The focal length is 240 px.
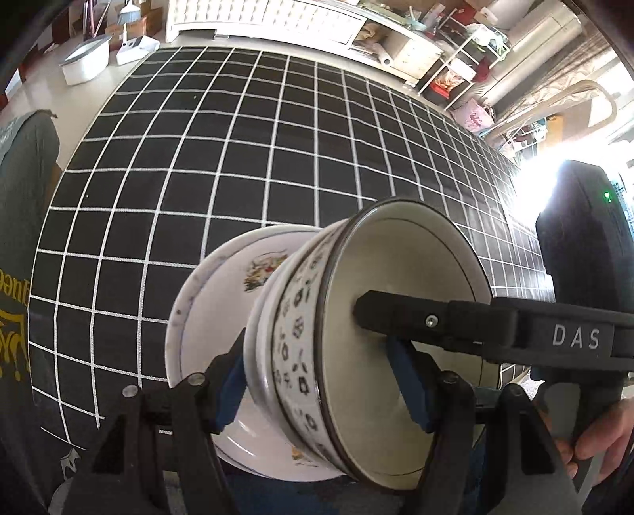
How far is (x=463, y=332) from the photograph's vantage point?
72 millimetres

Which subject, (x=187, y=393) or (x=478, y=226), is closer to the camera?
(x=187, y=393)

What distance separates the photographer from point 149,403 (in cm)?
5.8

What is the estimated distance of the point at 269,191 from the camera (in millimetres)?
220

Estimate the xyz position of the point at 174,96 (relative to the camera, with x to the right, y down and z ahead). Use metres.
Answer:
(-0.184, -0.213, 0.209)

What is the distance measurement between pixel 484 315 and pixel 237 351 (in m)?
0.093

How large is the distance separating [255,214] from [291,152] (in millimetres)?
88

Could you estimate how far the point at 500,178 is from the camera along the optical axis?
0.466 meters

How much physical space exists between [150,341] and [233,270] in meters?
0.092

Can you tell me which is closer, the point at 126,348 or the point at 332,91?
the point at 126,348

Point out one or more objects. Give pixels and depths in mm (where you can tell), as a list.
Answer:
- white bowl [301, 357]
- checked counter [245, 151]: 223 mm
- plate [214, 301]: 150 mm
- white tub [86, 59]

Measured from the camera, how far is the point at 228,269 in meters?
0.154

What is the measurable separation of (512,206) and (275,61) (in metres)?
0.595

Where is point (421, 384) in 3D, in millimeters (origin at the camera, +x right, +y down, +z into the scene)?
(35, 42, 72)

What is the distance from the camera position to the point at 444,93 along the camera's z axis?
1.285 metres

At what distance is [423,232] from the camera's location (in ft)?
0.398

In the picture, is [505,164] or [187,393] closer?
[187,393]

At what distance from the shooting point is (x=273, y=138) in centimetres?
23.9
